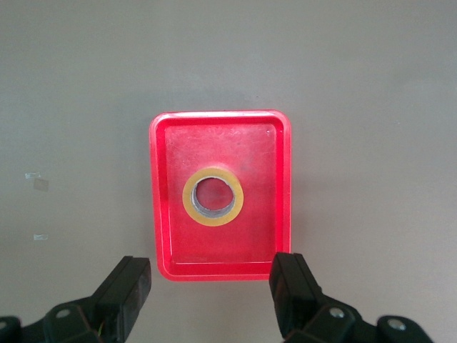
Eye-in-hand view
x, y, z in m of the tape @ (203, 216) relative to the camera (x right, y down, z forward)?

(-0.050, 0.082, 0.523)

